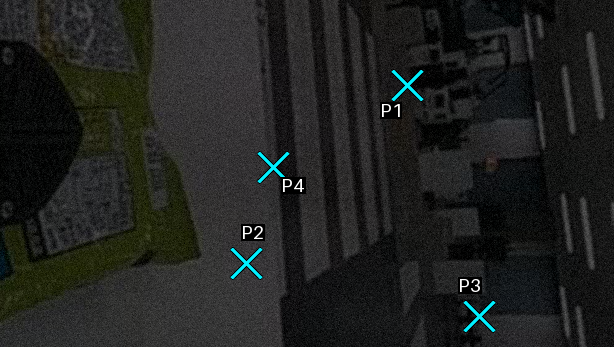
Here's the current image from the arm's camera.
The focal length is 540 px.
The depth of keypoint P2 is forty-eight centimetres.
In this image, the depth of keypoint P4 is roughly two hundred seventy-three centimetres.
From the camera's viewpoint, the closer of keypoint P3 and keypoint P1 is keypoint P1.
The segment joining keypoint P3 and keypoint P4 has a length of one thousand two hundred ninety-four centimetres.
